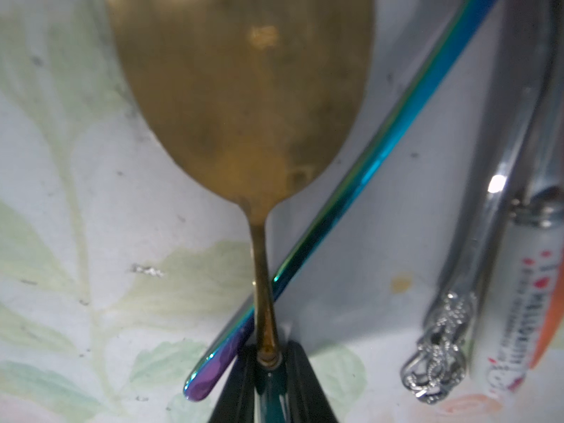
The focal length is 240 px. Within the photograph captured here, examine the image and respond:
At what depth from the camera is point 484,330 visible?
8.7 cm

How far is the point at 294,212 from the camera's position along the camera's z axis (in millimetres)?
63

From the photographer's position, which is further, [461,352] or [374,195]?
[461,352]

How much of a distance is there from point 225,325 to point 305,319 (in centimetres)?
2.8

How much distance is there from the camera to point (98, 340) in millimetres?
84

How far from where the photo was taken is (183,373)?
97mm

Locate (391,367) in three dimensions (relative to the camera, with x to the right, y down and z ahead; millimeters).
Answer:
(45, 61, 102)

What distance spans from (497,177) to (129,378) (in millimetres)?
144

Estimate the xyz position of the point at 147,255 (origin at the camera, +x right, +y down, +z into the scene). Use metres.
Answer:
(-0.040, 0.012, 0.067)

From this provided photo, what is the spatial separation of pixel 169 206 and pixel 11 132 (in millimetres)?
36

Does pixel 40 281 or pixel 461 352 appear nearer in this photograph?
pixel 40 281

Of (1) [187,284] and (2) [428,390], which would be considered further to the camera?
(2) [428,390]

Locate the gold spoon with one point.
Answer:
(245, 92)

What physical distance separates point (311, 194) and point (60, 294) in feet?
0.282

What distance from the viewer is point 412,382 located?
4.24 inches

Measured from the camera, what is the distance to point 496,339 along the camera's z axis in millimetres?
83

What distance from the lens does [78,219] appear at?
5.9 centimetres

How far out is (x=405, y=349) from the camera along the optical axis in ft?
0.316
